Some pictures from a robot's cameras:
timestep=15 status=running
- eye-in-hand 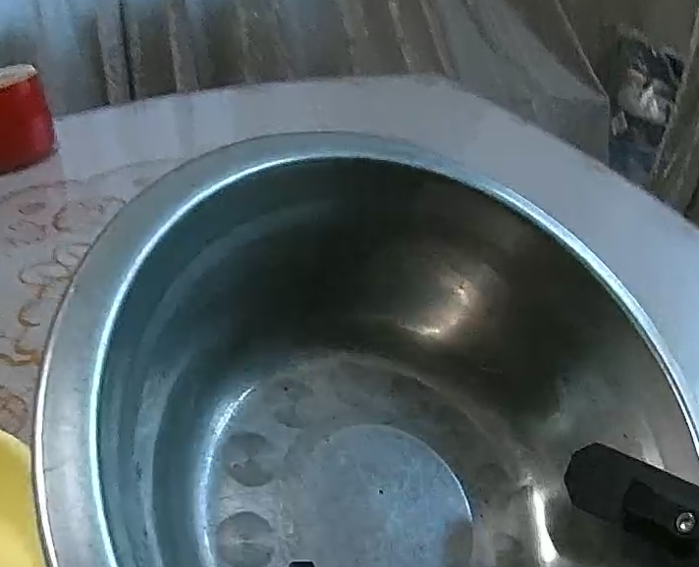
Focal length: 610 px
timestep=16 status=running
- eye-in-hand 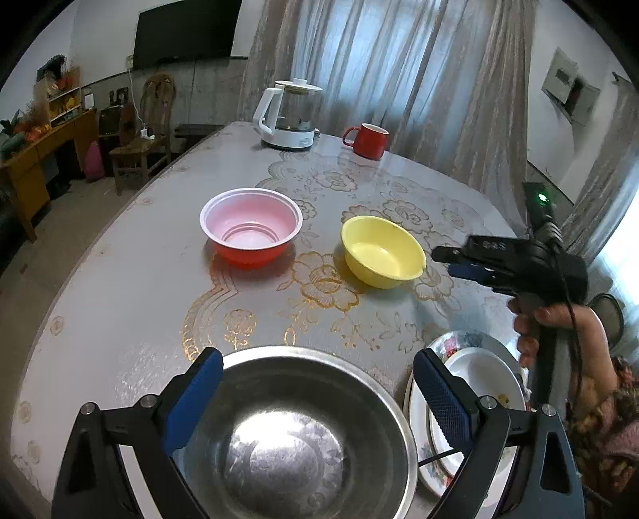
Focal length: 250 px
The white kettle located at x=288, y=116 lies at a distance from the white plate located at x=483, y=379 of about 24.1 inches.
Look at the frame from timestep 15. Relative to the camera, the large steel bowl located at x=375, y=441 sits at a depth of 6.2 inches.
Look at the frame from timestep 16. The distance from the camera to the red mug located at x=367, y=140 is 22.6 inches.
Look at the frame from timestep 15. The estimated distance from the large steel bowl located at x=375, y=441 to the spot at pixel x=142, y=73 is 65.8 inches.
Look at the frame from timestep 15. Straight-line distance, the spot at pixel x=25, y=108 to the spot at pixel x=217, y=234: 17.9 inches.
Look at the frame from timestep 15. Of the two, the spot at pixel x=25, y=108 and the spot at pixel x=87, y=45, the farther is the spot at pixel x=87, y=45.
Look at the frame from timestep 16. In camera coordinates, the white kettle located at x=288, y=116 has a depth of 18.7 inches.
